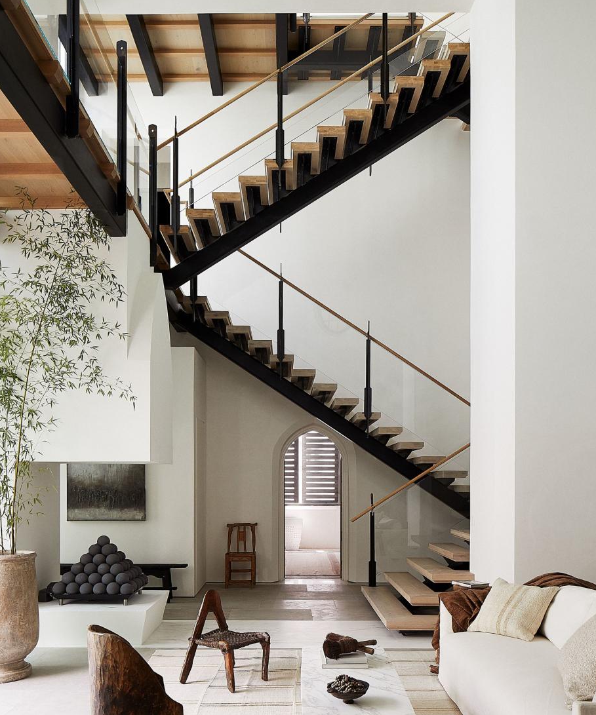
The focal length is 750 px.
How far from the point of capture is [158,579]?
27.8ft

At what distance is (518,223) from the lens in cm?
529

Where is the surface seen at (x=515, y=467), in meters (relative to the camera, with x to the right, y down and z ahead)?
(1.51, 0.76, 5.20)

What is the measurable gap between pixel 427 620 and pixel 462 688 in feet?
7.14

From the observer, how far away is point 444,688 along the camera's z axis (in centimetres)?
494

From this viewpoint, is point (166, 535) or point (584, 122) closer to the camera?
point (584, 122)

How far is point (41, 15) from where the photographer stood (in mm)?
3880

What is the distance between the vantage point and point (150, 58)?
941cm

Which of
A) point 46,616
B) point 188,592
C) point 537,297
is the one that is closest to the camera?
point 537,297

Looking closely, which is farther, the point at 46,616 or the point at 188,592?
the point at 188,592

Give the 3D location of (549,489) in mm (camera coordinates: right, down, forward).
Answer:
(1735, 908, 5174)

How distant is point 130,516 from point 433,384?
12.5 feet

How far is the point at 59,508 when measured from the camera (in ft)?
23.9

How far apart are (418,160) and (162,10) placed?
4.43 meters

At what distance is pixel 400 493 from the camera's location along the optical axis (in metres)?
7.66

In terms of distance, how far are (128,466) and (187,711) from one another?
4.27m

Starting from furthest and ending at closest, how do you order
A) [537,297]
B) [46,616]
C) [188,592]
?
[188,592] > [46,616] > [537,297]

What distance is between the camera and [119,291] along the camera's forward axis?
19.7ft

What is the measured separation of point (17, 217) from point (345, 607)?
498 centimetres

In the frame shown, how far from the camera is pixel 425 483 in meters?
7.66

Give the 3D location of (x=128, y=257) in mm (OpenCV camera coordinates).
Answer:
(-1370, -809, 6053)

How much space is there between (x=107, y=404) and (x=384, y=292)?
4938mm

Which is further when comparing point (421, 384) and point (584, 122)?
point (421, 384)
